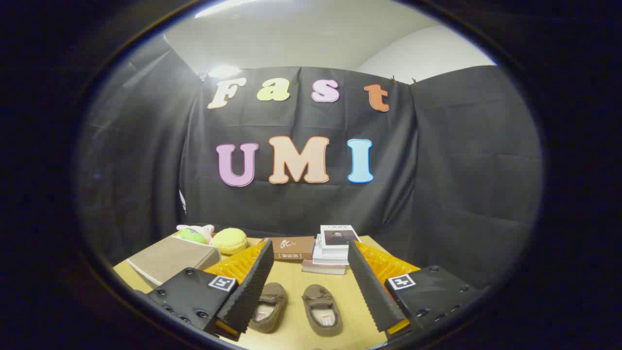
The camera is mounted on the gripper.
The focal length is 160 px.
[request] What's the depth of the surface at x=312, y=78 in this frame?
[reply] ~0.959 m
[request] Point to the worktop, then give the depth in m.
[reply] x=291, y=282, 0.461 m
